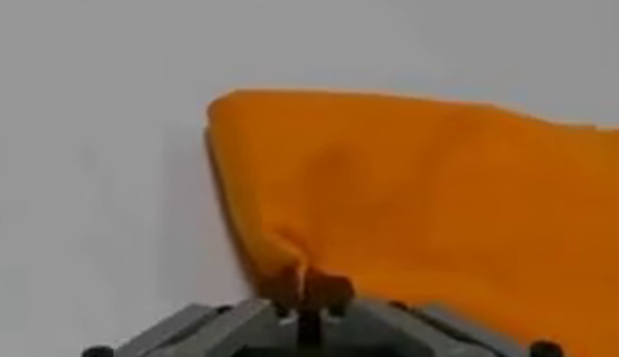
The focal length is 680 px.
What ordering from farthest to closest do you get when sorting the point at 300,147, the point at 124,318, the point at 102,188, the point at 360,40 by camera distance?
the point at 360,40
the point at 300,147
the point at 102,188
the point at 124,318

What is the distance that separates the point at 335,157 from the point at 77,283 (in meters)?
0.110

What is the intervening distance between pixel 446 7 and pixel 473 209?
0.626 ft

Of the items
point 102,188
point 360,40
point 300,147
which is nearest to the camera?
point 102,188

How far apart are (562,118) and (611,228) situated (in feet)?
0.362

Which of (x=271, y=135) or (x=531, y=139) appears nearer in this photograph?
(x=271, y=135)

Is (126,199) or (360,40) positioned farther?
(360,40)

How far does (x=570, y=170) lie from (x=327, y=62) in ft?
0.411

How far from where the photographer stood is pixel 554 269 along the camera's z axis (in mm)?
278

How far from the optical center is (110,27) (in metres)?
0.309

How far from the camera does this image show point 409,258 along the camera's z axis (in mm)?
266

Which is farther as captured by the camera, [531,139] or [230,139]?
[531,139]

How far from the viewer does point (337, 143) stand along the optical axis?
27.6cm

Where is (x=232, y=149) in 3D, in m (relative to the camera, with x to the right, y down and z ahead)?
(-0.030, -0.011, 0.261)

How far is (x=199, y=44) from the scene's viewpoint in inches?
12.68

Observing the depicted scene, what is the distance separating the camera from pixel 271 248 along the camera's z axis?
10.22 inches

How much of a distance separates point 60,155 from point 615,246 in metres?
0.218

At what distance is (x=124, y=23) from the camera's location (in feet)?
1.033

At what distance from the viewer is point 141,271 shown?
0.229 meters

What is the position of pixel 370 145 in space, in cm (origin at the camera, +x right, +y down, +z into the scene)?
(2.4, -1.4, 27.3)

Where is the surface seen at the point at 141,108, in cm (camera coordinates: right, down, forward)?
(-7.1, -3.0, 28.1)

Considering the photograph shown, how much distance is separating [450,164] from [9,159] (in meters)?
0.169

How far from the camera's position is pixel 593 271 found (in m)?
0.270
